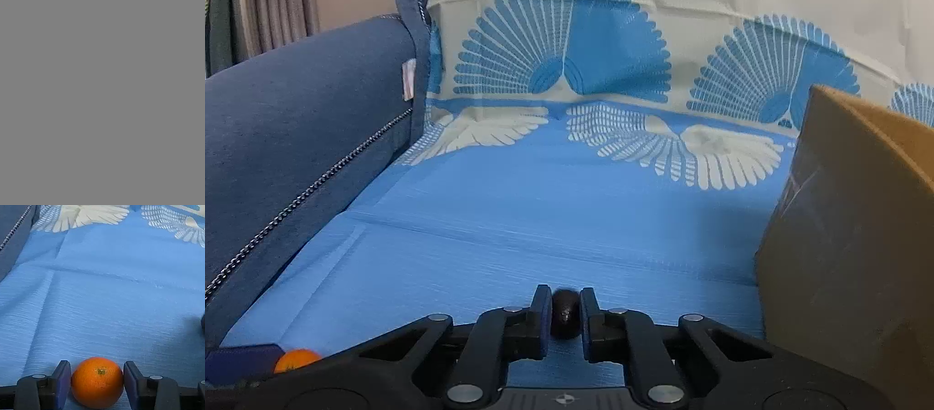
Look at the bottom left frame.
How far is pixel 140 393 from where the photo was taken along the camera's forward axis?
9.9cm

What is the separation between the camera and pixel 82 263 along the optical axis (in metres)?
0.291

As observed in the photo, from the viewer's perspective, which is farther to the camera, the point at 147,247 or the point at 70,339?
the point at 147,247

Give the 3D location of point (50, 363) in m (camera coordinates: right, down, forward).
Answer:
(-0.043, 0.047, 0.192)

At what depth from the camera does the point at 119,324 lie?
234mm

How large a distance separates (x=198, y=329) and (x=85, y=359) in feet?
0.429

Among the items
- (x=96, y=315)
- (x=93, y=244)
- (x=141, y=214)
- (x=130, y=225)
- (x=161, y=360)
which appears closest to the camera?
(x=161, y=360)

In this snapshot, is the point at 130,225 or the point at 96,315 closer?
the point at 96,315

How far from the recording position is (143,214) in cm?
44.0

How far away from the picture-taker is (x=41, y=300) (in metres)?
0.243

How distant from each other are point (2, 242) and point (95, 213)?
8.82 inches

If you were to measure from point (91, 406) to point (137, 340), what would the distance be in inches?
3.73

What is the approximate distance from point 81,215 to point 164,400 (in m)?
0.387

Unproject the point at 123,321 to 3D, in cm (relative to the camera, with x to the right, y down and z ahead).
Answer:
(2.1, 1.4, 23.8)

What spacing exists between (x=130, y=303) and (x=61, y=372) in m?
0.154

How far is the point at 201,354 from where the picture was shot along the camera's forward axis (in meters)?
0.222

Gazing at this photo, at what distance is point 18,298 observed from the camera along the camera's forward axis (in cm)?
24.2

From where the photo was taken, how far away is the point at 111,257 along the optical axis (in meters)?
0.311

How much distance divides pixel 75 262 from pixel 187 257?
0.582ft

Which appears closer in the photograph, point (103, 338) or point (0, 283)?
point (103, 338)

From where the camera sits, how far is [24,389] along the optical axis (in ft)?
0.286

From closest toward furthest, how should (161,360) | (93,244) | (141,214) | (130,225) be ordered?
(161,360) < (93,244) < (130,225) < (141,214)

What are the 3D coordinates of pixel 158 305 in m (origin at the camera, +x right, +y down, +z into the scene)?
(0.062, -0.002, 0.261)
